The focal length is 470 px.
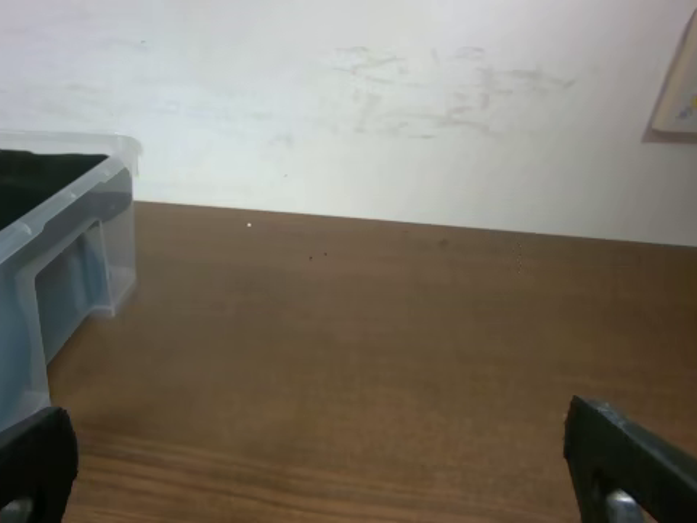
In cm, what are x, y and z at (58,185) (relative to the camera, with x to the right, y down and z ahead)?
(-19.7, -5.2, 30.0)

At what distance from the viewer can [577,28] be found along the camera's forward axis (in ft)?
1.716

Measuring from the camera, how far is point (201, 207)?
2.059ft

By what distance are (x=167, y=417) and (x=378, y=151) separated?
0.403 meters

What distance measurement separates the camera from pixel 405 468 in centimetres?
29.7

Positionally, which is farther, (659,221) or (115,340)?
(659,221)

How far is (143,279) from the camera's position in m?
0.456

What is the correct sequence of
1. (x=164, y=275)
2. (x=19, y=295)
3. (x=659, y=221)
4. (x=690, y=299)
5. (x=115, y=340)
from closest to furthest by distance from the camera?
(x=19, y=295) < (x=115, y=340) < (x=164, y=275) < (x=690, y=299) < (x=659, y=221)

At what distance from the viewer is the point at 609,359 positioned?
0.420 metres

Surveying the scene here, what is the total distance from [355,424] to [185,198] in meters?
0.425

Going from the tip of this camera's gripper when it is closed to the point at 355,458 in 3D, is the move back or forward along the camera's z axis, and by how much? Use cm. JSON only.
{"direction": "forward", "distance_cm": 20.5}

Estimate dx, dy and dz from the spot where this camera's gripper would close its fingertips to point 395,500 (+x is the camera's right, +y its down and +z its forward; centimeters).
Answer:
(3.7, 10.4, 18.3)

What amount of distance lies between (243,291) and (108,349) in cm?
13.7

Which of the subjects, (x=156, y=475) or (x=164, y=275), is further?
(x=164, y=275)

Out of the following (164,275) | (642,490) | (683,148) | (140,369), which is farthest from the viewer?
(683,148)

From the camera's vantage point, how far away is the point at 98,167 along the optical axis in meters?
0.333

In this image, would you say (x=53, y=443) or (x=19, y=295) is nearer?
(x=53, y=443)

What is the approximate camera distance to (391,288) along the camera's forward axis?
485mm

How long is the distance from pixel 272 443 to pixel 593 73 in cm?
51.5

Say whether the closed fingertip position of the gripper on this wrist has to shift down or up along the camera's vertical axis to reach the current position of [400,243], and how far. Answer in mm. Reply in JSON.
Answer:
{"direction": "up", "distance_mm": 56}

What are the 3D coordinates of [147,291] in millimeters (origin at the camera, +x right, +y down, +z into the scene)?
(-194, 29, 438)

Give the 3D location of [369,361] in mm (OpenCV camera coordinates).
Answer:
(16, 80, 383)

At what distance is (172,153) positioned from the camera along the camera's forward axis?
59.2 cm

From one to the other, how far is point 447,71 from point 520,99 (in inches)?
3.54

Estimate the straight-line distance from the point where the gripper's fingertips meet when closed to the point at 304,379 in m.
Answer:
0.268

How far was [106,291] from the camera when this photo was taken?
0.385 metres

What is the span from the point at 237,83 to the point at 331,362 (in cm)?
36.0
